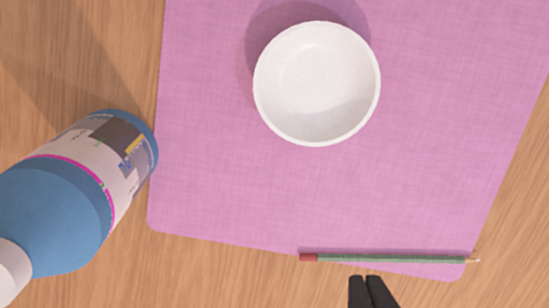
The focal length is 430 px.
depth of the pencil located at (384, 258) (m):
0.356
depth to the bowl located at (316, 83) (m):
0.306
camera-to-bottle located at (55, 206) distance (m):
0.215
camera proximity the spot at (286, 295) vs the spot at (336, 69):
spot at (336, 69)
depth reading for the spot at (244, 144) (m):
0.329
